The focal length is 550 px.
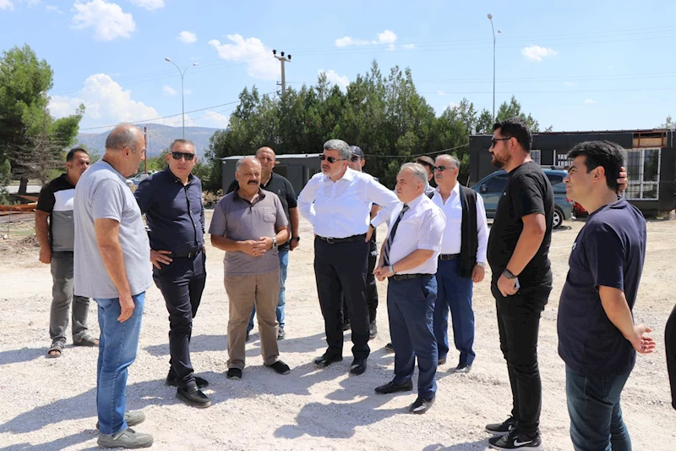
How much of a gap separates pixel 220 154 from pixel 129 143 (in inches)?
1130

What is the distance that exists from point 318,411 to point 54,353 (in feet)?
9.47

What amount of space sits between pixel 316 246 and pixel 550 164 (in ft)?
53.7

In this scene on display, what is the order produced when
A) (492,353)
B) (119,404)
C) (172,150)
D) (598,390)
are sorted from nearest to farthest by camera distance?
1. (598,390)
2. (119,404)
3. (172,150)
4. (492,353)

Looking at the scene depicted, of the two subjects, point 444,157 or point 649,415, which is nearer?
point 649,415

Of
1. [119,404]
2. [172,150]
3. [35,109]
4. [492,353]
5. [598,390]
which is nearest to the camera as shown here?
[598,390]

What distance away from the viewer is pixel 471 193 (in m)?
4.96

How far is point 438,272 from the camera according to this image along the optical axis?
4891mm

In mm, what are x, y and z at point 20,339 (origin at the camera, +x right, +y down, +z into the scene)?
(-3431, 1234, 5914)

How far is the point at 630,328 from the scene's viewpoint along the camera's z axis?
7.85 ft

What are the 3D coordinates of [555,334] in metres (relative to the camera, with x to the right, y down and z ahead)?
(2.32, 1.16, 5.83)

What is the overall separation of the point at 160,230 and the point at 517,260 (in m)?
2.65

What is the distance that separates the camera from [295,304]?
7.51 meters

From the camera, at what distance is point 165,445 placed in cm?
353

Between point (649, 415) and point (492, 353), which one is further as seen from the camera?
point (492, 353)

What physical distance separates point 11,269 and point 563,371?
392 inches

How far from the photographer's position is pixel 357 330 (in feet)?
16.1

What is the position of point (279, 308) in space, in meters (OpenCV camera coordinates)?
(-0.64, 0.90, 5.96)

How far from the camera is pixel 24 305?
742 cm

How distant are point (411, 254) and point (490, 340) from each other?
230cm

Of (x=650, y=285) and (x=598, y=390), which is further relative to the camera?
(x=650, y=285)

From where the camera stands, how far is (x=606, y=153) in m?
2.57

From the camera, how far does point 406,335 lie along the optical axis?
434 cm
